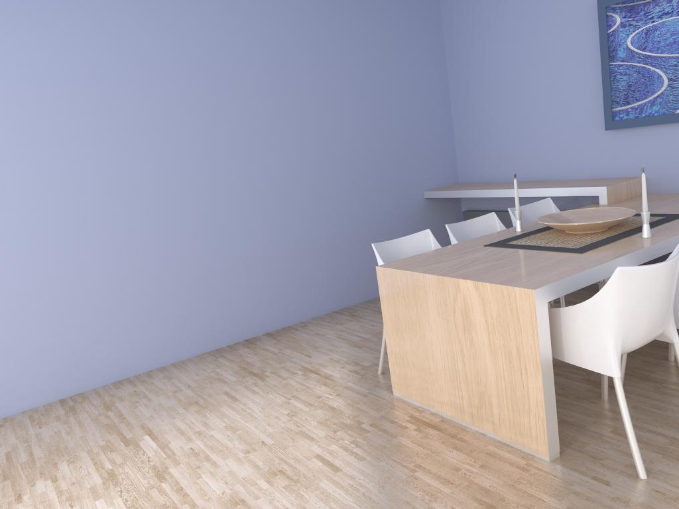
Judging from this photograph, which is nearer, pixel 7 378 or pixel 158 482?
pixel 158 482

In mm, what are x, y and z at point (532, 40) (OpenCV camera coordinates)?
(1534, -1703, 4684)

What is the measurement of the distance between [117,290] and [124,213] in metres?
0.53

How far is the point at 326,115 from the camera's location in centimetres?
482

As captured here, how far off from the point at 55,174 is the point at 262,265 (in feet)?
5.21

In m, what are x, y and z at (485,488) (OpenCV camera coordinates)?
(0.56, 0.89, 2.25)

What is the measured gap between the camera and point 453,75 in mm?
5454

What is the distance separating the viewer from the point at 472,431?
106 inches

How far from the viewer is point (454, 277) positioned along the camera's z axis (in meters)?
2.60

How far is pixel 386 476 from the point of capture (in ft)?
7.96

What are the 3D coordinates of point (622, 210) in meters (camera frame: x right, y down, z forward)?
(1.55, -0.24, 3.23)

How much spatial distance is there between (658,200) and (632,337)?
1991 mm

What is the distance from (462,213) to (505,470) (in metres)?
3.66

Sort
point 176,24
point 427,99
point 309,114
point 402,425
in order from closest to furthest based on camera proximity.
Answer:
point 402,425
point 176,24
point 309,114
point 427,99

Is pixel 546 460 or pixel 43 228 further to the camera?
pixel 43 228

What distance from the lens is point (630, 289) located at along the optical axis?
2.13 meters

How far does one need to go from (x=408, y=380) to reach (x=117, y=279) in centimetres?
215

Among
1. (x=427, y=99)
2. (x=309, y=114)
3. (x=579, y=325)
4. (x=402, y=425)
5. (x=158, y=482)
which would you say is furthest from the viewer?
(x=427, y=99)

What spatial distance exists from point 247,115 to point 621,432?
3253mm

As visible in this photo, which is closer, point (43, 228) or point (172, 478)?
point (172, 478)

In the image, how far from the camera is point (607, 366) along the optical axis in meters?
2.22

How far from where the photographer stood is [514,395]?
7.99 ft

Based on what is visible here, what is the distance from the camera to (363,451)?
8.69 ft
